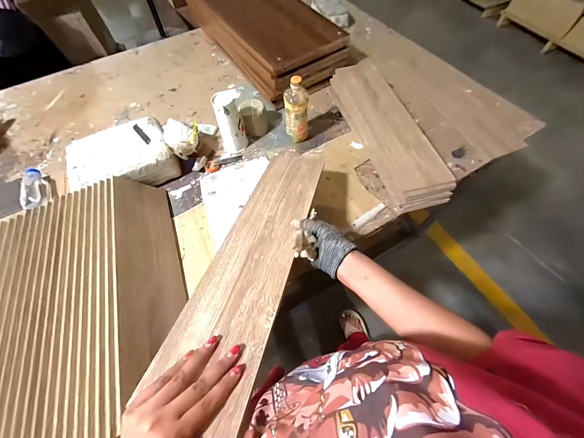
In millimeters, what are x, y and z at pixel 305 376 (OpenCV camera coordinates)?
(15, 182, 289)

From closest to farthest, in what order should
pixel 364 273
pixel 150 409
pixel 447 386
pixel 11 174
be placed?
pixel 447 386 < pixel 150 409 < pixel 364 273 < pixel 11 174

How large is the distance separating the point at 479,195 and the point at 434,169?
49.67 inches

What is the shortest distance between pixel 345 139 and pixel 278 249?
54.0 centimetres

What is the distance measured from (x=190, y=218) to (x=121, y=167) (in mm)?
231

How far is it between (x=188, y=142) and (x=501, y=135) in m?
0.98

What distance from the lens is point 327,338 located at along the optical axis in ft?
4.21

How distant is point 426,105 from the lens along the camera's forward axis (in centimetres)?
87.9

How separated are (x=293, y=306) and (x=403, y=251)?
85.9 cm

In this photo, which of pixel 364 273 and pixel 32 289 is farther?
pixel 32 289

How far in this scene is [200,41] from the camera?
1129 millimetres

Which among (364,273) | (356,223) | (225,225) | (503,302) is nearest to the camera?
(364,273)

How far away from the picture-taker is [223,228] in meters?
0.57

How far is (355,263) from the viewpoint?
1.292ft

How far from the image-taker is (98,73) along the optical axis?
3.318 ft

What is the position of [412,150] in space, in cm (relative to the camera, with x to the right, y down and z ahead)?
(33.2, -18.8, 68.5)

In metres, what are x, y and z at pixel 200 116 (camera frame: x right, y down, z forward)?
(-0.340, -0.382, 0.932)

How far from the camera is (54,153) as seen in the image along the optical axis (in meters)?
0.86

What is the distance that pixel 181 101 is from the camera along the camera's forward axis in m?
0.97

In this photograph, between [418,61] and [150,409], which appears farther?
[418,61]

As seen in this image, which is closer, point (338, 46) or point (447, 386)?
point (447, 386)

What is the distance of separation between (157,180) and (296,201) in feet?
1.53

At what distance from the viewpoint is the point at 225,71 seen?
41.67 inches
